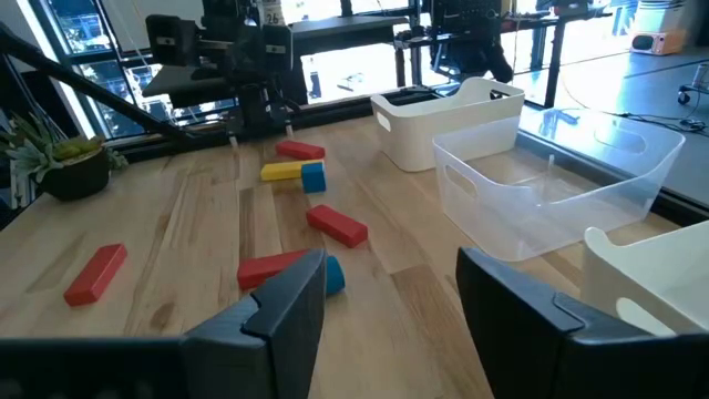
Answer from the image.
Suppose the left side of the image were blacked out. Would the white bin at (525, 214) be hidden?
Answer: no
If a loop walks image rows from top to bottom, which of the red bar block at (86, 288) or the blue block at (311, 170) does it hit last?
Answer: the red bar block
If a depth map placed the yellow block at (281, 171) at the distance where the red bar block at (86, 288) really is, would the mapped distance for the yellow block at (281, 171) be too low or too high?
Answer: too low
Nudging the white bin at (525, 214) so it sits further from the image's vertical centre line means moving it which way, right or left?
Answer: right
